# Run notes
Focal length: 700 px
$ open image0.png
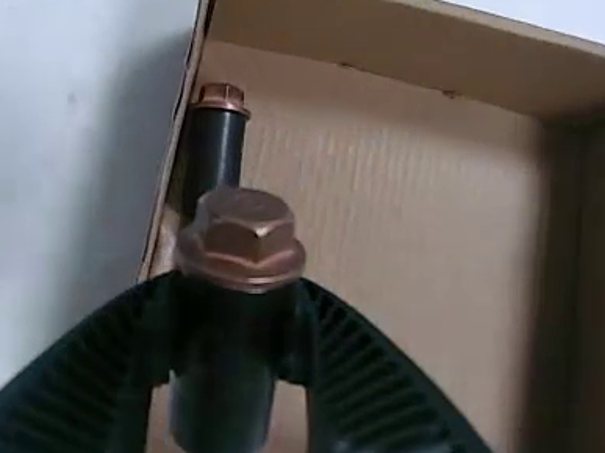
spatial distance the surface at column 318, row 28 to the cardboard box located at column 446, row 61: 4.4 cm.
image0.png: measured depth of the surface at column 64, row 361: 10.3 cm.
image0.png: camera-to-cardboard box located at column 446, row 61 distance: 23.2 cm.
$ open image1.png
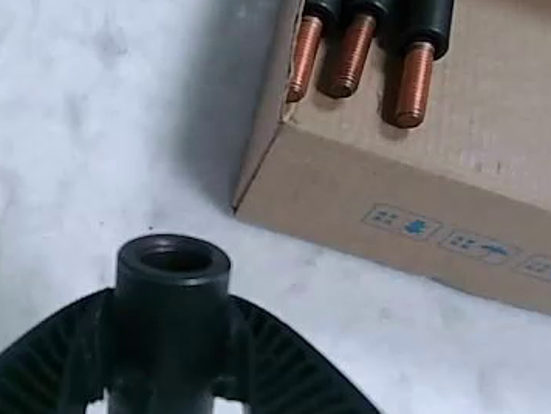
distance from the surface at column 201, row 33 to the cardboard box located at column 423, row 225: 10.3 cm.
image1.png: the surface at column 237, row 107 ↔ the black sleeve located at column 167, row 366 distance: 12.6 cm.
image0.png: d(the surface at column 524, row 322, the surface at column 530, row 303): 0.7 cm.
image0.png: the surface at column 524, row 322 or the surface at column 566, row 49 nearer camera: The surface at column 566, row 49.
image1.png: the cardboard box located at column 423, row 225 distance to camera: 19.3 cm.
